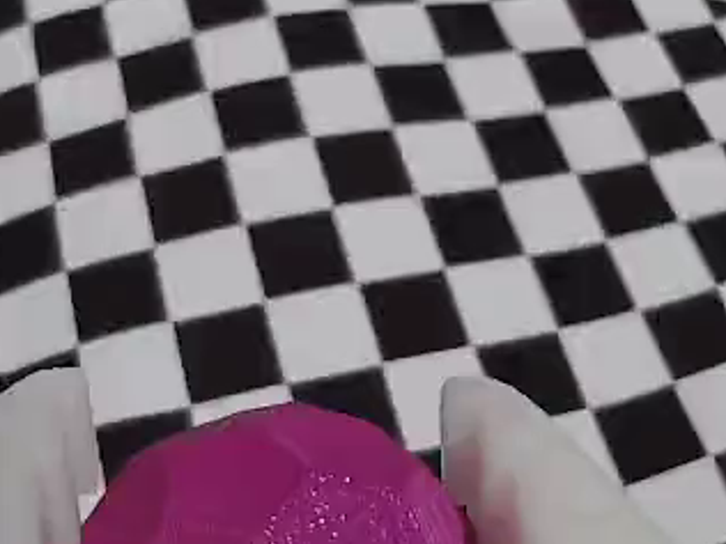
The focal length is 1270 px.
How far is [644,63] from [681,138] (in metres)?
0.026

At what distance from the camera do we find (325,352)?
0.260 metres

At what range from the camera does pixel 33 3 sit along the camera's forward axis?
0.318 meters

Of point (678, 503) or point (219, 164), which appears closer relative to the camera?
point (678, 503)

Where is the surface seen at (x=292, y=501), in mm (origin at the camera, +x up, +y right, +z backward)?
(-18, -5, -99)

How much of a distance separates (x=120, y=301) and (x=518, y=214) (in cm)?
9.1

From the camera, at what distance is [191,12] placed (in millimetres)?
314

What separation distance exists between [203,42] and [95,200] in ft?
0.172

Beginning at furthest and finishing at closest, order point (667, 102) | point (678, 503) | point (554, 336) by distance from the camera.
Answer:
1. point (667, 102)
2. point (554, 336)
3. point (678, 503)

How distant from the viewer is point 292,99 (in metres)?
0.297

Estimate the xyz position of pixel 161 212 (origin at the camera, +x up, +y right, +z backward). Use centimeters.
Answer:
(1.3, -4.5, -27.8)

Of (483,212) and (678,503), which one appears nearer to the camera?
(678,503)

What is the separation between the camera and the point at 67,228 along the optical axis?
0.277 metres

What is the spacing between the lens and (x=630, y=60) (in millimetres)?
315

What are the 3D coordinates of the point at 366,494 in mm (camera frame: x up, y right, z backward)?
(-18, 0, -100)

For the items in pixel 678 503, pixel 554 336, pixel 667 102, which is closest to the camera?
pixel 678 503

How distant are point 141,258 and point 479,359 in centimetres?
7.6

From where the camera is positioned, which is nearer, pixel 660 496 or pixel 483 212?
pixel 660 496

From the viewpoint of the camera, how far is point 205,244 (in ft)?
0.896

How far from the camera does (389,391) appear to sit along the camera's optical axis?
0.841ft

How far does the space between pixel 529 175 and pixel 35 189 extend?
115mm

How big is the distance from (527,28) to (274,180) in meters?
0.084

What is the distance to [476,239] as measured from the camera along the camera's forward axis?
279 millimetres
